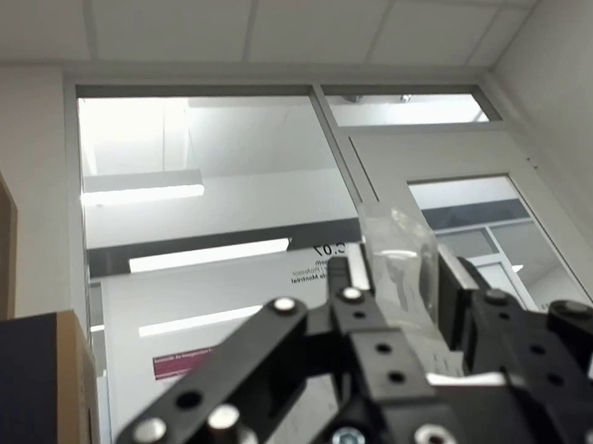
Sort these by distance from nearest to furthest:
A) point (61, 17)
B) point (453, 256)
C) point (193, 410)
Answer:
point (193, 410) < point (453, 256) < point (61, 17)

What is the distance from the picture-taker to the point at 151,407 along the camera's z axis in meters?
0.09

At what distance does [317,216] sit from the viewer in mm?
1858

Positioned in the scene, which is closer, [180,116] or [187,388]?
[187,388]

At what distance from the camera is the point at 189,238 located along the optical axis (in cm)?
171.9

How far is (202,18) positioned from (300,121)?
57.7 cm

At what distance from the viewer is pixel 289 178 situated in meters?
1.93

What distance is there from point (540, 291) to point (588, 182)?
1.575 feet

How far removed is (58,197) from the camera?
1.50 m

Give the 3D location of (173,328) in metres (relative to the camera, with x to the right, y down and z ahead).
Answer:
(-0.430, 0.373, 1.598)

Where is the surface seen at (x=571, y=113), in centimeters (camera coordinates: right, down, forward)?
(109.4, -43.1, 177.1)

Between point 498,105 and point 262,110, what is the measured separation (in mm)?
1118

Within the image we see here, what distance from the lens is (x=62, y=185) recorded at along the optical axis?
1.52 meters

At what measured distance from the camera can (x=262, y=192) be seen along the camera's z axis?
1.87 metres

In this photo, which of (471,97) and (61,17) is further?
(471,97)

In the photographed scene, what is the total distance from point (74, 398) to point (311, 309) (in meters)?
0.87

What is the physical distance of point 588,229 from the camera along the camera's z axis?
5.607 feet

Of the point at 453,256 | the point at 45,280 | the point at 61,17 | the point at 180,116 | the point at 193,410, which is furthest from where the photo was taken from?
the point at 180,116

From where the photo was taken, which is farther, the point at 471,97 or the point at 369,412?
the point at 471,97

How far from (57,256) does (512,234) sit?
1.73 meters

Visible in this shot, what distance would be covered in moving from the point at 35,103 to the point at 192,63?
1.998ft

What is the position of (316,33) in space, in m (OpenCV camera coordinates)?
(0.085, -0.793, 1.903)

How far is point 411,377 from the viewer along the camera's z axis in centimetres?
8.8
